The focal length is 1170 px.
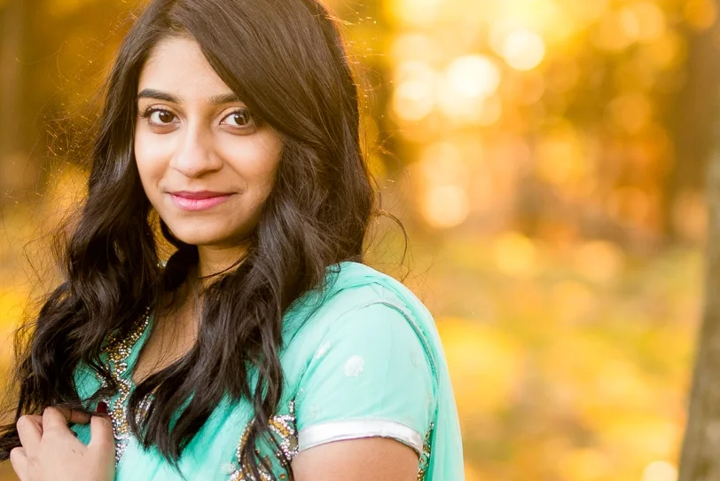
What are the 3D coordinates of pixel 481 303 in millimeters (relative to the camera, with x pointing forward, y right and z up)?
(13528, 1421, -737)

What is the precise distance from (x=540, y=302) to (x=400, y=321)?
40.9 ft

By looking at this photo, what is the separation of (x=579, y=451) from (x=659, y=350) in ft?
11.0

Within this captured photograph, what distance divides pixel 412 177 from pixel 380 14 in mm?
4888

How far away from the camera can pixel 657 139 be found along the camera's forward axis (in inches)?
805

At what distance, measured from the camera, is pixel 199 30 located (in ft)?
5.79

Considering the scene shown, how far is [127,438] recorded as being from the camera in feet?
6.03

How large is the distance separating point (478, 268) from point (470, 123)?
9.15m

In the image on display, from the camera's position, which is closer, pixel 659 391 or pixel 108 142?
pixel 108 142

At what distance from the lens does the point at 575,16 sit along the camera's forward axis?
14684mm

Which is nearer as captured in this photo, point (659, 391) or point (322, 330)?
point (322, 330)

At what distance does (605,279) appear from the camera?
15443mm

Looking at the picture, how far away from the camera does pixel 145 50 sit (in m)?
1.86

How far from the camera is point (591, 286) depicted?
14925 millimetres

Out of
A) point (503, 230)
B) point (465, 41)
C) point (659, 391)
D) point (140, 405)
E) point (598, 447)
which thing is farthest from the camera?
point (503, 230)

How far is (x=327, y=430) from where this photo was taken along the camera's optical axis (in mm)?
1558

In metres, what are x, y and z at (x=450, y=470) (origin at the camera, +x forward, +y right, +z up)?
(1.80, 0.14, -0.36)

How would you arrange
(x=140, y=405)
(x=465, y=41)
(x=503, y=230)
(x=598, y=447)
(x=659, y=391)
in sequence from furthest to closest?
(x=503, y=230)
(x=465, y=41)
(x=659, y=391)
(x=598, y=447)
(x=140, y=405)

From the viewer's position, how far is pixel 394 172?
1062 cm

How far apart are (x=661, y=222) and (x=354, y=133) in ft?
54.3

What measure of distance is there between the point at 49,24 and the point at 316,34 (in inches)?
711

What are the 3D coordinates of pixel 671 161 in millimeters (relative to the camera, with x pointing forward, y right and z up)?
(17709, 4789, 1207)
